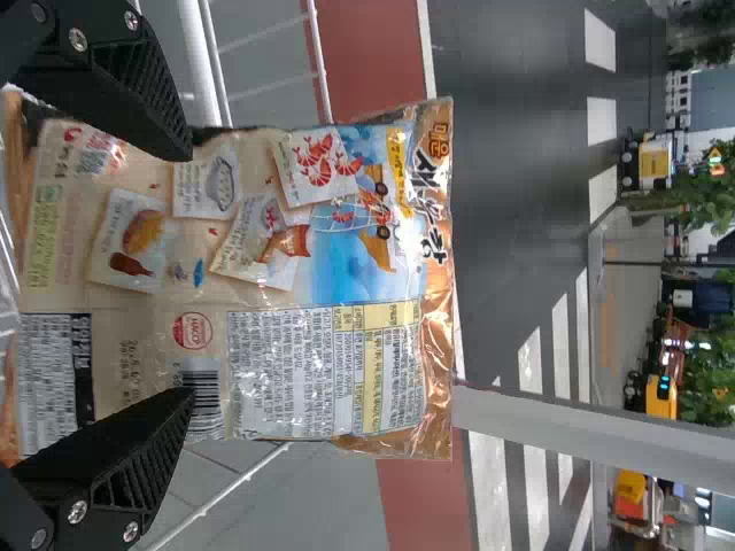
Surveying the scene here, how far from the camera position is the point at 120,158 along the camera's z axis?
18.2 cm

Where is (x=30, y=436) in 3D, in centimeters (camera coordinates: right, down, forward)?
(-13.3, 6.4, 17.5)

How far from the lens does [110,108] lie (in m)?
0.120

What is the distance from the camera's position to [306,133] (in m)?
0.188

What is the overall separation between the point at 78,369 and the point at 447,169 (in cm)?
17.3

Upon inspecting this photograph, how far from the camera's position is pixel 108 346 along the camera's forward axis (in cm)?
17.6

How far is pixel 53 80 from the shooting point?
0.104 m

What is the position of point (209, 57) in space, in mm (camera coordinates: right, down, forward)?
(-102, -136, 283)

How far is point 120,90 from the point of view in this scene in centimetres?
11.3

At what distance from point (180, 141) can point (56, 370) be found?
10.5 centimetres

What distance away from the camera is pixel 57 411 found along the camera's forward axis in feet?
0.571

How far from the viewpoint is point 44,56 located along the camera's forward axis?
9.4 cm

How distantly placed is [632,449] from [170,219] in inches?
8.40

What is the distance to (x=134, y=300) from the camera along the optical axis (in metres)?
0.175

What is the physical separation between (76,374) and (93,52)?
0.417 ft

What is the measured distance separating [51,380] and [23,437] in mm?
25

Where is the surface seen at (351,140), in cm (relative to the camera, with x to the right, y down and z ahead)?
(-0.9, -5.6, 19.1)
